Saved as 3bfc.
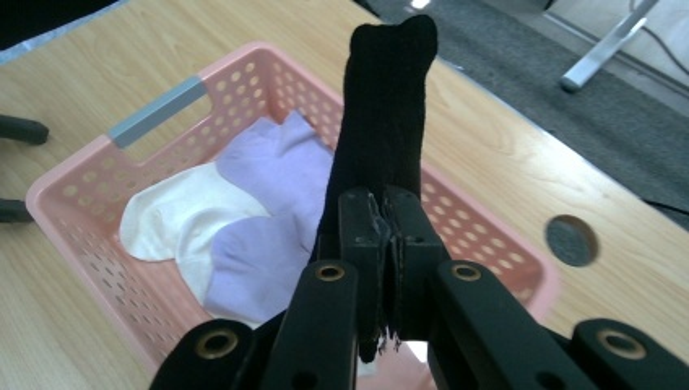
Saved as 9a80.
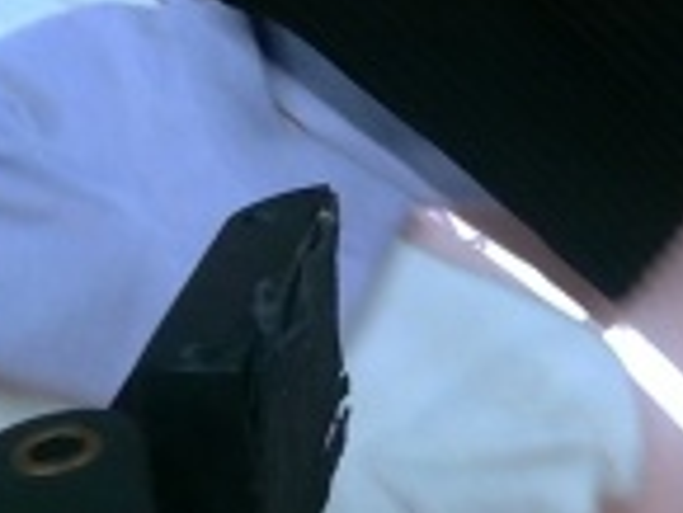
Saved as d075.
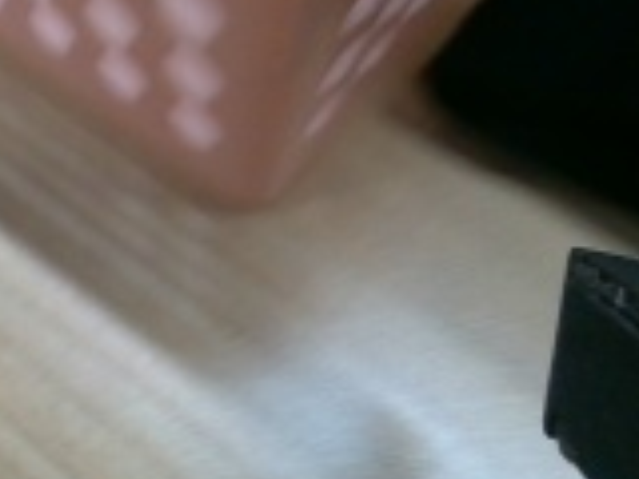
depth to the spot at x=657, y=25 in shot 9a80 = 16 cm.
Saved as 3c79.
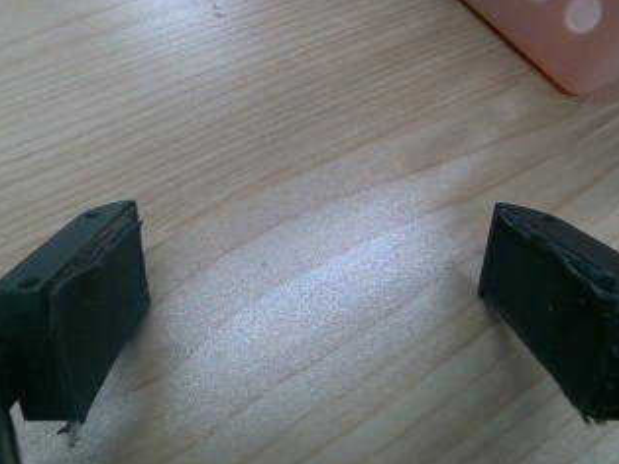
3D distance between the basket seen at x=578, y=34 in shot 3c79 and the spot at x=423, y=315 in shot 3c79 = 9 cm.
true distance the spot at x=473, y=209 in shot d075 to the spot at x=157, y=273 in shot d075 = 6 cm.
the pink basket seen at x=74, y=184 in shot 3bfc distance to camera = 25 cm.
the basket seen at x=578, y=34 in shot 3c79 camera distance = 12 cm.
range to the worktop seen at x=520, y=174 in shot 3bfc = 34 cm.
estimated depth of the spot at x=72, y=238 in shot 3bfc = 23 cm.
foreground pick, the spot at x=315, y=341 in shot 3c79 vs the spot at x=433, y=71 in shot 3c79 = The spot at x=315, y=341 in shot 3c79.
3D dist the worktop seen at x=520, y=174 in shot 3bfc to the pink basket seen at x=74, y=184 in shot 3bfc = 38 cm.
